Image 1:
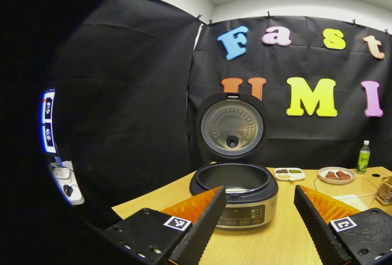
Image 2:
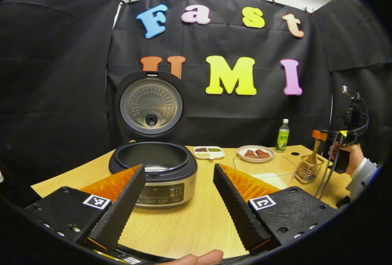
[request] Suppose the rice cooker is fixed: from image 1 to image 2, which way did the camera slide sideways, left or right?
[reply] right
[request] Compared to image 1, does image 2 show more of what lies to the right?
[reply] yes
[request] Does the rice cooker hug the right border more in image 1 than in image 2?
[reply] yes
